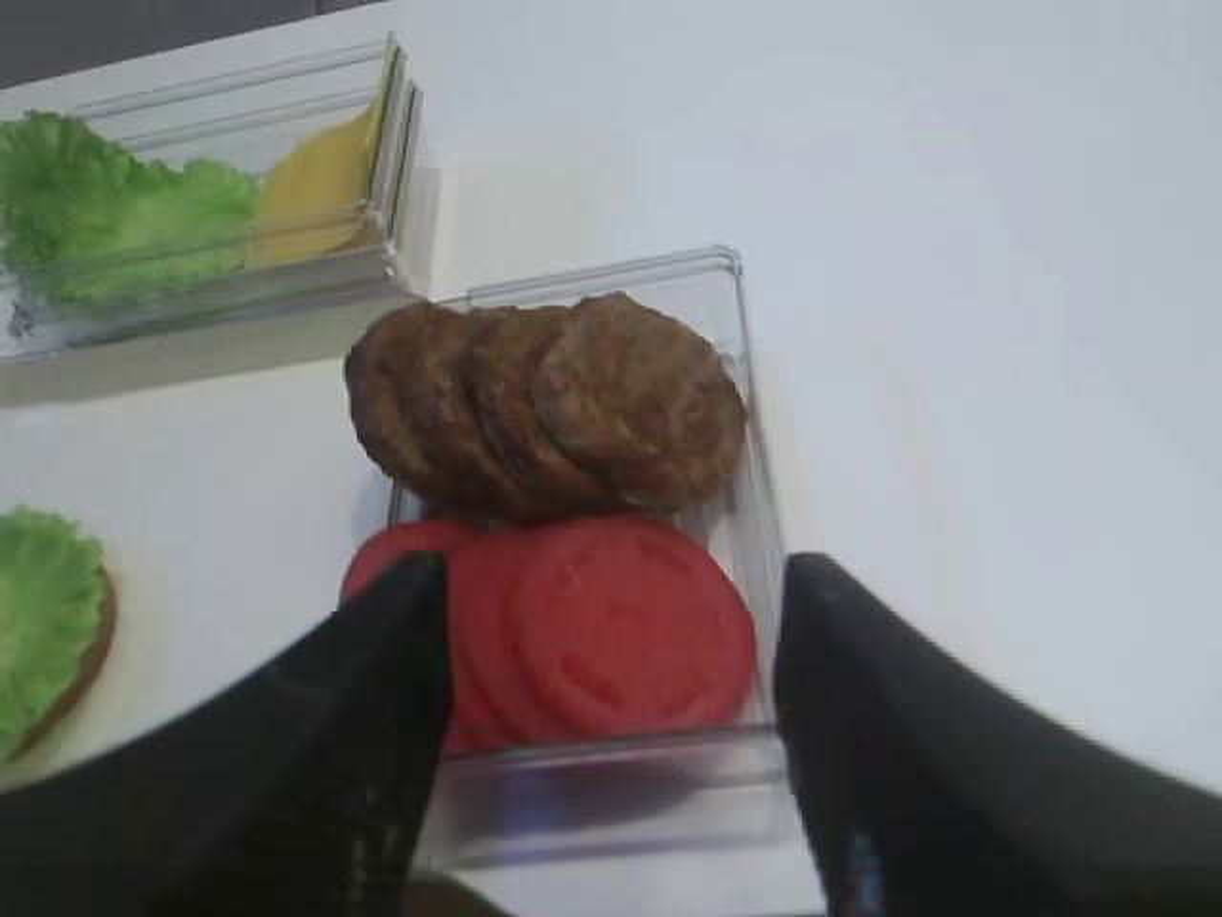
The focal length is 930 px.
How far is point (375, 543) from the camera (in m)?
0.303
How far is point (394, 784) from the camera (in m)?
0.098
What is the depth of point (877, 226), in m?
0.430
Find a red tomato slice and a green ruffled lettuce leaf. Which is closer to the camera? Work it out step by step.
Red tomato slice: pixel (631, 621), depth ≈ 30.4 cm
Green ruffled lettuce leaf: pixel (52, 581), depth ≈ 37.3 cm
Comparison: 30.4 < 37.3
Closer: red tomato slice
